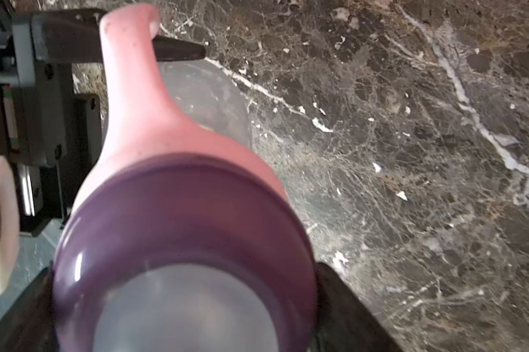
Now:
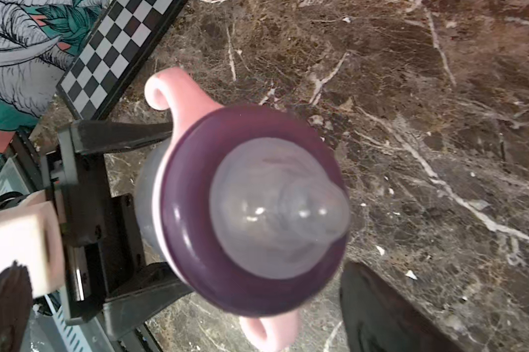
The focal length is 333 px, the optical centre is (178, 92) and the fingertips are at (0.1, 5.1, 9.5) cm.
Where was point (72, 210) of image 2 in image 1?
[27, 124]
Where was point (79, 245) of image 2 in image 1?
[34, 165]
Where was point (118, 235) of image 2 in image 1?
[77, 140]
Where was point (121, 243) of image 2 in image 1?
[80, 150]
